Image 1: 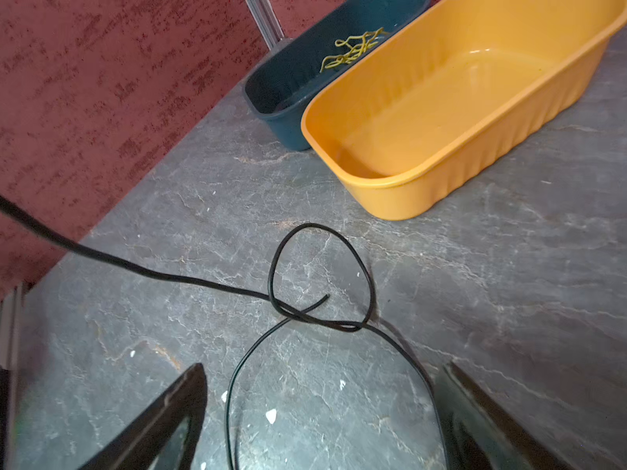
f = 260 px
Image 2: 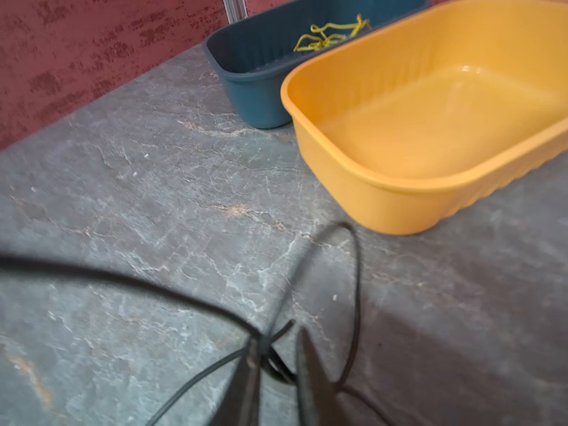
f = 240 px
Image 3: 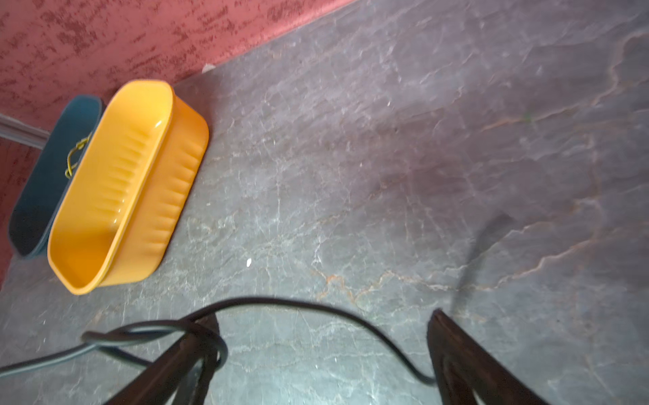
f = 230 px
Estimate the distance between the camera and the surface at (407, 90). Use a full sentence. The surface at (407, 90) lies at roughly 9 inches from the camera.
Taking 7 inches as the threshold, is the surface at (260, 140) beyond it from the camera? yes
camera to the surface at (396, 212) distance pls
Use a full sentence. The distance between the lens and the surface at (396, 212) is 8 inches.
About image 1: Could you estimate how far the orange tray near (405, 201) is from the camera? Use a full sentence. From where the picture was taken, the orange tray near (405, 201) is about 8 inches away.
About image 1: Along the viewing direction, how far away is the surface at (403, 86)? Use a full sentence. The range from the camera to the surface at (403, 86) is 12 inches.
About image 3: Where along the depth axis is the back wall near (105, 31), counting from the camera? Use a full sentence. Looking through the camera, the back wall near (105, 31) is about 13 inches away.
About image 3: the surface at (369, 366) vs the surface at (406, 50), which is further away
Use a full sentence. From the camera's viewpoint, the farther of the surface at (369, 366) and the surface at (406, 50) is the surface at (406, 50).
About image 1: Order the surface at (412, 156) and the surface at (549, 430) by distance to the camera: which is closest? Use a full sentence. Of the surface at (412, 156) and the surface at (549, 430), the shallower in depth is the surface at (549, 430).
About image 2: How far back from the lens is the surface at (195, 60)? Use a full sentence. The surface at (195, 60) has a depth from the camera of 17 inches.
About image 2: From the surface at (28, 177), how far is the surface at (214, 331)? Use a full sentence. A straight line from the surface at (28, 177) to the surface at (214, 331) would be 13 inches long.
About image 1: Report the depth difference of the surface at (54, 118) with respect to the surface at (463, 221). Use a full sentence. Compared with the surface at (463, 221), the surface at (54, 118) is farther from the lens by 10 inches.
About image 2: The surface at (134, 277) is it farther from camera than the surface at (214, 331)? yes
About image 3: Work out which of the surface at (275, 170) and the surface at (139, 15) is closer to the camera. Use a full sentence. Between the surface at (275, 170) and the surface at (139, 15), the one more in the foreground is the surface at (275, 170).
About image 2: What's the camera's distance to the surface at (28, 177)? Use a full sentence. The surface at (28, 177) lies at roughly 12 inches from the camera.
